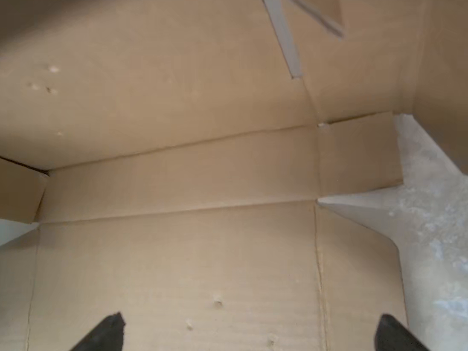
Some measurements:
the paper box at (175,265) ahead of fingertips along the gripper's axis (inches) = 4.3
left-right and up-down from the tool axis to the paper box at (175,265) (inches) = left by 2.1 and down by 2.9
